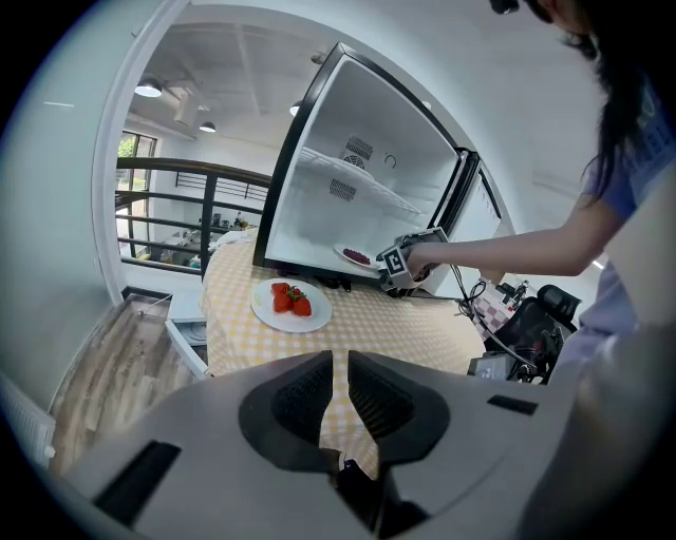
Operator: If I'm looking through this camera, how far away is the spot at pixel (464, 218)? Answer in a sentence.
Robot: From the viewpoint of this photo, the spot at pixel (464, 218) is 37.5cm away.
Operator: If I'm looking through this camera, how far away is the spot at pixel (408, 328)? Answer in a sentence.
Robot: From the viewpoint of this photo, the spot at pixel (408, 328) is 36.6cm away.
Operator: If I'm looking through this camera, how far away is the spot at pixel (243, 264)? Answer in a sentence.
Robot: From the viewpoint of this photo, the spot at pixel (243, 264) is 35.8cm away.
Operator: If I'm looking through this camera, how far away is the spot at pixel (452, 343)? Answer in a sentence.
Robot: From the viewpoint of this photo, the spot at pixel (452, 343) is 36.7cm away.
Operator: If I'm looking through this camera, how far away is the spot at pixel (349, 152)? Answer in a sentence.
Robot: From the viewpoint of this photo, the spot at pixel (349, 152) is 42.3cm away.
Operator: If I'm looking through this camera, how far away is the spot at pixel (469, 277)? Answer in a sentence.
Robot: From the viewpoint of this photo, the spot at pixel (469, 277) is 54.3cm away.
